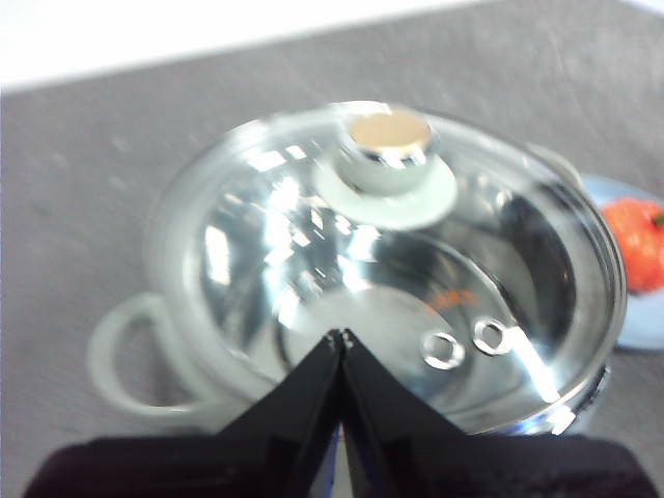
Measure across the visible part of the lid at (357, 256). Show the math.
True size ≈ 23.3 cm
Edges: (154, 224), (624, 299)
Size in pixels = √((624 - 154)² + (299 - 224)²) = 476 px
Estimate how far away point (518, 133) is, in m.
0.578
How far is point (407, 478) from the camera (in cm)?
5.9
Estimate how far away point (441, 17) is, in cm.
83.6
